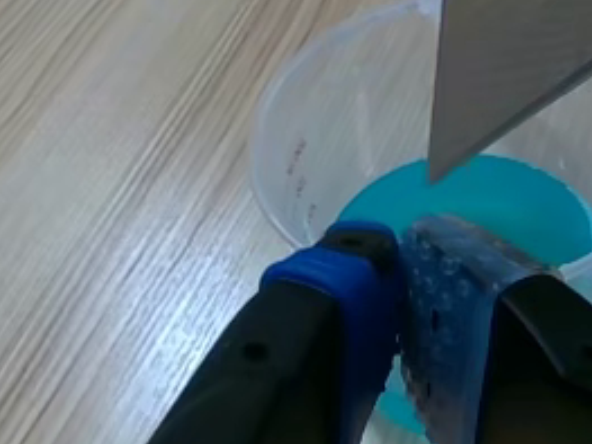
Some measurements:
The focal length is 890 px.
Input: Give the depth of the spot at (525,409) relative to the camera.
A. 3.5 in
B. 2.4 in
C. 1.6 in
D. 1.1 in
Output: A
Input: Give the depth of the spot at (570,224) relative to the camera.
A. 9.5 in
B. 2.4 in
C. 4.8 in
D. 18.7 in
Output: A
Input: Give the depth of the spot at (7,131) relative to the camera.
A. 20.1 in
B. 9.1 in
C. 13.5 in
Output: C
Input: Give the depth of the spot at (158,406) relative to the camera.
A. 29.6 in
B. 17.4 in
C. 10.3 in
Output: C
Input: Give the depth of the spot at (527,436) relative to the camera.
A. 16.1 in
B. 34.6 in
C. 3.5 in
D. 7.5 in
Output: C
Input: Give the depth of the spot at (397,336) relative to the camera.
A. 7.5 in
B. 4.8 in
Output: B
